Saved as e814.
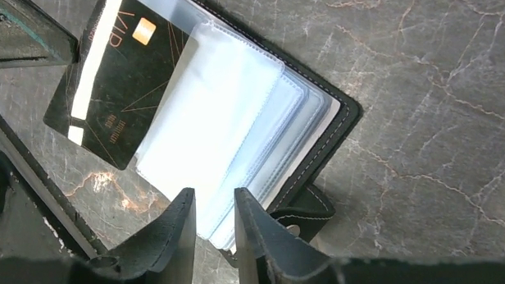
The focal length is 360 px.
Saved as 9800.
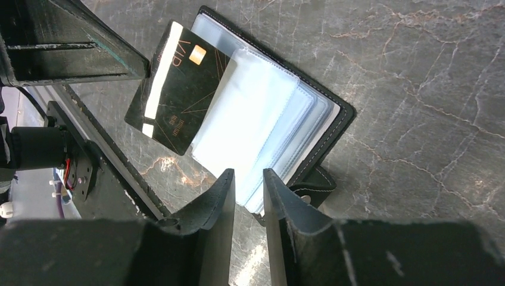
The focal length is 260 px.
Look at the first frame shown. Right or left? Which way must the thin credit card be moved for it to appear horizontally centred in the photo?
right
